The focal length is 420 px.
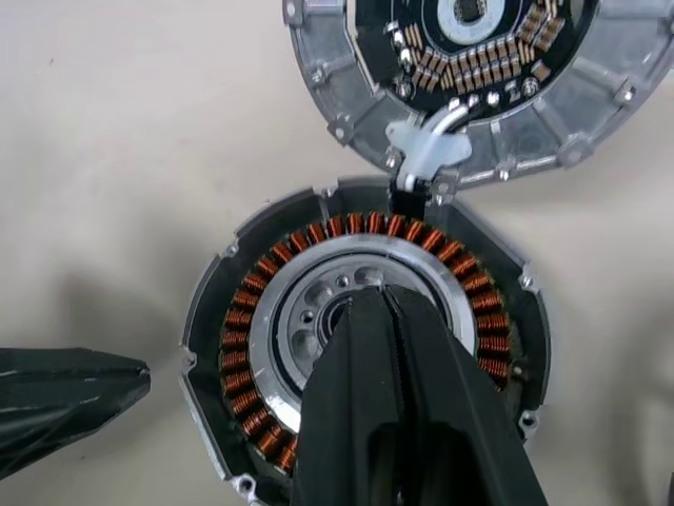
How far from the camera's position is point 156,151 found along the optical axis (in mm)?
195

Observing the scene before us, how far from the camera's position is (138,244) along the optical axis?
168mm

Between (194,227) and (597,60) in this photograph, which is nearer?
(597,60)

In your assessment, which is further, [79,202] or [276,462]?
[79,202]

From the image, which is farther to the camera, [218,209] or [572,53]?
[218,209]

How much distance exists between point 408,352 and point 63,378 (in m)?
0.091

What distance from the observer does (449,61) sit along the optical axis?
10.8cm

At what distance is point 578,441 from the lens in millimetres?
108

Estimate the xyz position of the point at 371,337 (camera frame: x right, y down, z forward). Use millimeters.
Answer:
(7, 15, 72)

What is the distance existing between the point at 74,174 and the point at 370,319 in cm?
18.7

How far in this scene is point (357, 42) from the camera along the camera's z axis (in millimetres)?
110

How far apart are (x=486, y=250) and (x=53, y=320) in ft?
0.519

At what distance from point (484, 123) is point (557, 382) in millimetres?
75

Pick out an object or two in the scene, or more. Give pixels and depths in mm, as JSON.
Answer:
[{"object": "spoked rotor", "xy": [358, 226], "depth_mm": 128}]

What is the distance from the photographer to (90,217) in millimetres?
181

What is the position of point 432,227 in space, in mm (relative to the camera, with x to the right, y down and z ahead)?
(30, -8, 125)

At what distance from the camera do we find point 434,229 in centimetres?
12.4

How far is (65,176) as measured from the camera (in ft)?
0.655
